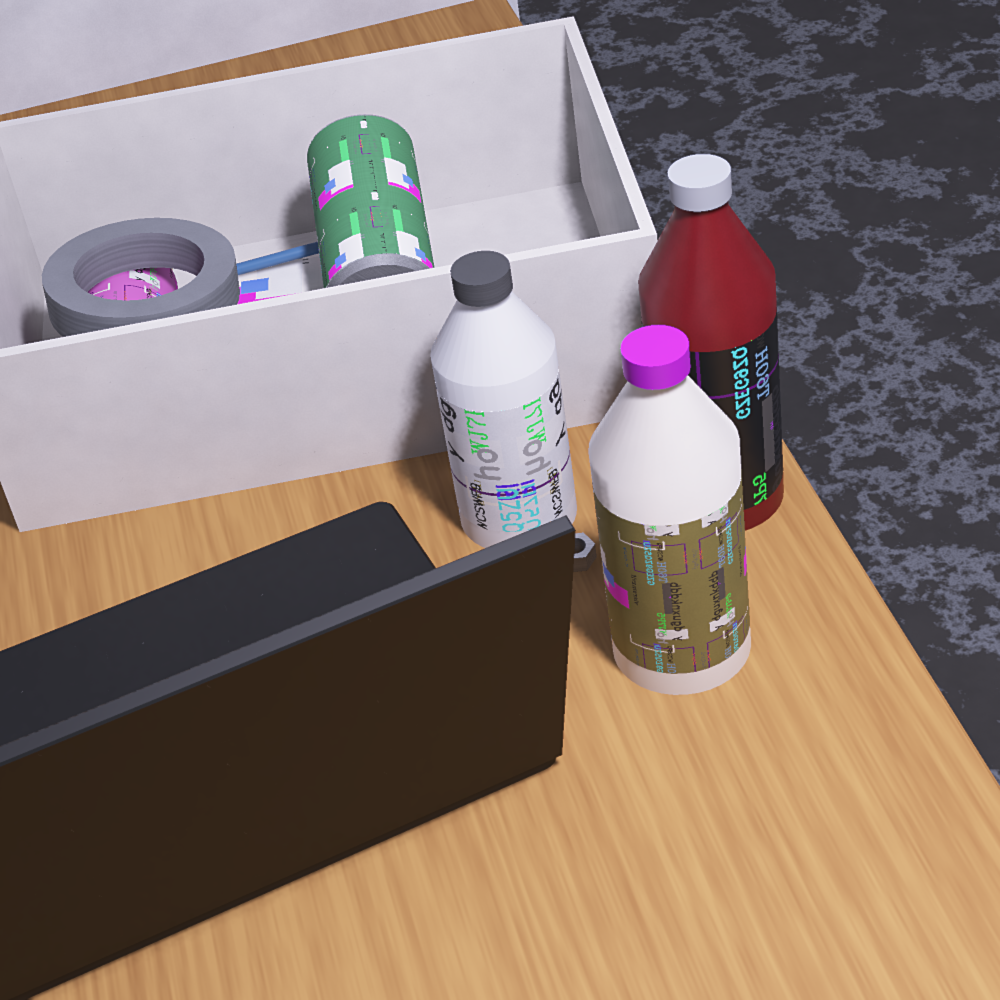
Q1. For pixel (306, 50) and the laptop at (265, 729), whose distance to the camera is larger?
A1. Pixel (306, 50).

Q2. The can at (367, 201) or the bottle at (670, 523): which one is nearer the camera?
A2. The bottle.

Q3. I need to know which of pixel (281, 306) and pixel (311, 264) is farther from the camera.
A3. Pixel (311, 264).

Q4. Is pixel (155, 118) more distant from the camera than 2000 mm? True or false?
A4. False.

